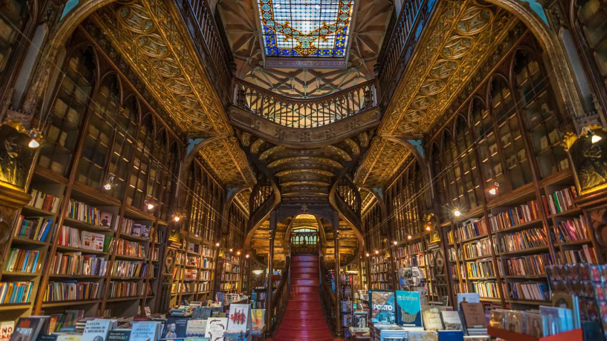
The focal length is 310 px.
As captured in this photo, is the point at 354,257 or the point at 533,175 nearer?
the point at 533,175

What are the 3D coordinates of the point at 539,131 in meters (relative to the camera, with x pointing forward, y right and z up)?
(3.86, 2.94, 0.48)

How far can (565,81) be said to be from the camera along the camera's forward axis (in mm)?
3106

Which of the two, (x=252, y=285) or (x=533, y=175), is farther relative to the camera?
(x=252, y=285)

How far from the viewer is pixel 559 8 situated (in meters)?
3.26

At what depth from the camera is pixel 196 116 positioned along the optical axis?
20.0 ft

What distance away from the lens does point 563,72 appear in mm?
3129

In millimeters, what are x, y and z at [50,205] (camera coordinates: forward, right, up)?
(3428, -2808, -388)

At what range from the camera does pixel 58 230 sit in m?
3.49

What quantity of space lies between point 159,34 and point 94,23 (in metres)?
0.77

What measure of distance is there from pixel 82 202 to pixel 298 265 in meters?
7.22

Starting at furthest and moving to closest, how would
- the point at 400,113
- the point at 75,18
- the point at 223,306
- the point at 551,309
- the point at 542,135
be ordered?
the point at 400,113 → the point at 223,306 → the point at 542,135 → the point at 75,18 → the point at 551,309

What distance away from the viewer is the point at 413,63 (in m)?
4.56

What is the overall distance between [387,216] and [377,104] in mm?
4784

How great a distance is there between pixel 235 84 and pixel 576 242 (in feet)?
20.2

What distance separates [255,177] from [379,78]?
4.98 m

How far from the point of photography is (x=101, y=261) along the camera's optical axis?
168 inches

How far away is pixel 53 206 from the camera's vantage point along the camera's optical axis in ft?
11.4

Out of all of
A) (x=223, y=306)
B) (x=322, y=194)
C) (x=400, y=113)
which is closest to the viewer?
(x=223, y=306)

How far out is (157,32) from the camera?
3.95 m

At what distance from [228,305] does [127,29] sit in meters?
5.33

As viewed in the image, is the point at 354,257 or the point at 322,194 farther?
the point at 354,257

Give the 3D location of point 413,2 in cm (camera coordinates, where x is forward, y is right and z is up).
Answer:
(495, 176, 269)
